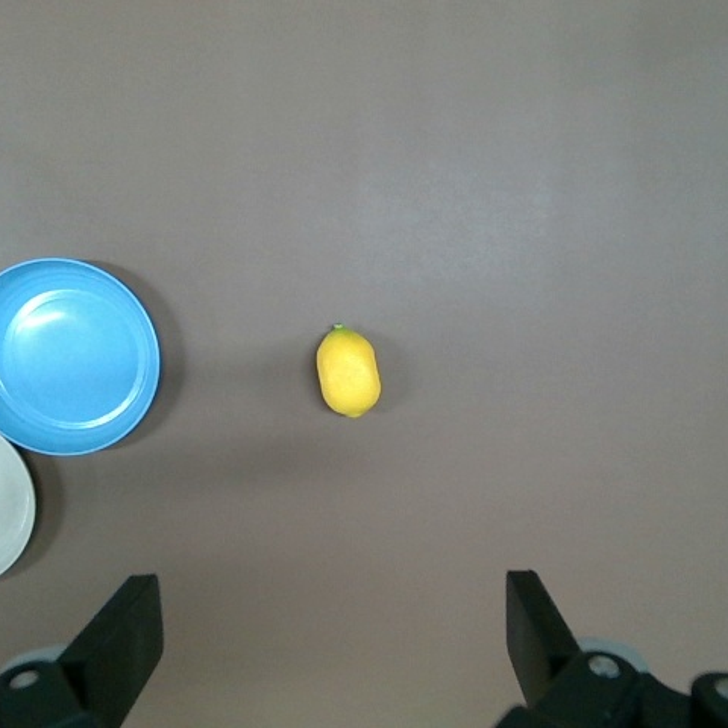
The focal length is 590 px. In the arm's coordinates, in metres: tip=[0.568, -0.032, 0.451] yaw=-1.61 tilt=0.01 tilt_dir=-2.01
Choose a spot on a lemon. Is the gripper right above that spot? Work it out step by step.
Lemon: pixel (348, 372)
Going straight down, the gripper lands at: (353, 380)
Offset right in the picture ≈ -0.004 m
Offset up in the picture ≈ 0.007 m
Picture right, in the arm's axes = (cos(yaw), sin(yaw)) = (cos(-1.61), sin(-1.61)) = (-0.039, -0.999)
Picture up, in the arm's axes = (-sin(yaw), cos(yaw)) = (0.999, -0.039)
Move = offset right * picture right + offset up * picture up = -0.004 * (-0.039, -0.999) + 0.007 * (0.999, -0.039) = (0.007, 0.004) m
Goal = tip + move = (0.568, -0.032) + (0.007, 0.004) = (0.575, -0.028) m
Distance to move = sqrt(0.007^2 + 0.004^2) = 0.008 m
Lined up (within 0.02 m)? 0.008 < 0.02, so yes
